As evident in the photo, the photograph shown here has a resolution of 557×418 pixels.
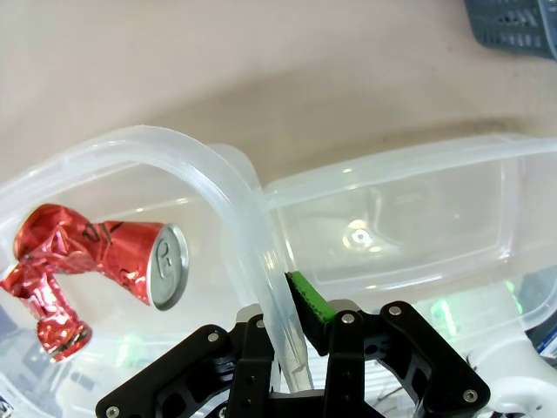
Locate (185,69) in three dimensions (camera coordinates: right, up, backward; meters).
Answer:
(-0.086, 0.135, -0.263)

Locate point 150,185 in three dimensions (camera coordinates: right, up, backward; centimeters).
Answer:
(-13.8, 3.3, -32.1)

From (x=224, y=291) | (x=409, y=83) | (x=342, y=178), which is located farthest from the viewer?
(x=224, y=291)

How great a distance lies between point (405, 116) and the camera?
0.869ft

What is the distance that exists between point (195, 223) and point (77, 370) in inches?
19.81

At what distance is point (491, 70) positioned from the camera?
230 millimetres

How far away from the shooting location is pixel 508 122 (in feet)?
0.822

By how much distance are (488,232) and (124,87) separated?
1.397 feet

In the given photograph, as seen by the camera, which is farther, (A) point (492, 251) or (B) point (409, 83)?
(A) point (492, 251)

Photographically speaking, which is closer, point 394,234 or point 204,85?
point 204,85

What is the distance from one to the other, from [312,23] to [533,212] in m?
0.326

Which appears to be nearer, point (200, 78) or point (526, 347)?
point (200, 78)

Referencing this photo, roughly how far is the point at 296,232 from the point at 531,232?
0.976 ft

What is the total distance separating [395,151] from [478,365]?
1.145 feet

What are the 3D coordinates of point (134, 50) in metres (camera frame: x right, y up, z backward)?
(-0.139, 0.160, -0.256)

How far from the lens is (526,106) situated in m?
0.239

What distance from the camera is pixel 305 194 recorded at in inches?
12.27

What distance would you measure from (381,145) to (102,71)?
0.951ft

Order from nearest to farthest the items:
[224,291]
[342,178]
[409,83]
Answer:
1. [409,83]
2. [342,178]
3. [224,291]

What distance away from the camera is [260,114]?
278 mm

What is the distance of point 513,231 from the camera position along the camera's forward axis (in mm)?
306

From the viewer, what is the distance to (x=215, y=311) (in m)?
0.394

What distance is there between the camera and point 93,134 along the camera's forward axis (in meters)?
0.300
